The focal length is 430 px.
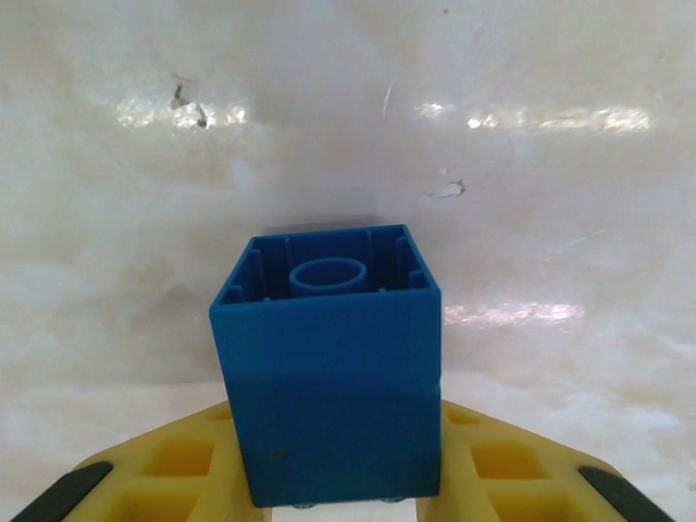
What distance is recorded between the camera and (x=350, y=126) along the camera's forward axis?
8.6cm

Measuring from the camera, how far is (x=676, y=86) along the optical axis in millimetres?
86

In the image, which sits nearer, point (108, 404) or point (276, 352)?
point (276, 352)

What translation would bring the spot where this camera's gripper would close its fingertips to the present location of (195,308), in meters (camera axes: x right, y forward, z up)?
(-0.034, 0.004, 0.024)

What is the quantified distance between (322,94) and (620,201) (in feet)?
0.227

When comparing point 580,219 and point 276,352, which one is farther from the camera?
point 580,219

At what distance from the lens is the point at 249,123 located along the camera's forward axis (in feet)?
0.277

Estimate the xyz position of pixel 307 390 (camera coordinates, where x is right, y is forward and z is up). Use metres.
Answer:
(-0.005, 0.068, -0.020)

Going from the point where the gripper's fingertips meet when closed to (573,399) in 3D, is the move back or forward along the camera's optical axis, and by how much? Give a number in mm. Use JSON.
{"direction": "forward", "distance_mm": 19}

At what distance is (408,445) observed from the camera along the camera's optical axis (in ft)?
0.235

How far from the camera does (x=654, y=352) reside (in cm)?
10.8

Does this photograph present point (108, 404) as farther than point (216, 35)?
Yes

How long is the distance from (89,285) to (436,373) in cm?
7.7

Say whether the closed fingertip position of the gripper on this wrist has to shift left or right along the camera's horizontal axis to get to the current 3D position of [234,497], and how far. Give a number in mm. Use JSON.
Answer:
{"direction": "left", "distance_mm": 17}

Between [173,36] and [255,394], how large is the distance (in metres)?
0.066

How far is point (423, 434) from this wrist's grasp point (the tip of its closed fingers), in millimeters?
27

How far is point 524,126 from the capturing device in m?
0.087

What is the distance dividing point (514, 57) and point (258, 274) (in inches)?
2.60

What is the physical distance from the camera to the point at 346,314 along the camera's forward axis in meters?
0.063

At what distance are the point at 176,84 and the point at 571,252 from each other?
9.2 centimetres

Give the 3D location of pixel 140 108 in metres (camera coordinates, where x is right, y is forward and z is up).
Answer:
(-0.039, 0.083, 0.030)

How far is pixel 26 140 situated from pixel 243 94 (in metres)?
0.044

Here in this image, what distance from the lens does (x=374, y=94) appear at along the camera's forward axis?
0.275 feet

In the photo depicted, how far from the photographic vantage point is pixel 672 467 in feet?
0.403

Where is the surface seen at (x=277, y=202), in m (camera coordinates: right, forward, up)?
(-0.013, 0.090, 0.013)
